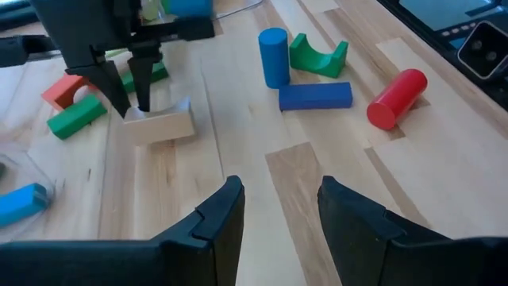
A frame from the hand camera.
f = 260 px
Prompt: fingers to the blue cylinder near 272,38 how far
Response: 19.3 centimetres

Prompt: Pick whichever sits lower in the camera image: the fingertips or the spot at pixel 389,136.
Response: the fingertips

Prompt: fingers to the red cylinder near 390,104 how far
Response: 17.3 centimetres

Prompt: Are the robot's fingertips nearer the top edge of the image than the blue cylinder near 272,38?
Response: no

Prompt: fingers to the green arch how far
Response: 22.2 centimetres

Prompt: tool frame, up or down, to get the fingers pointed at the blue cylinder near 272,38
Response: up

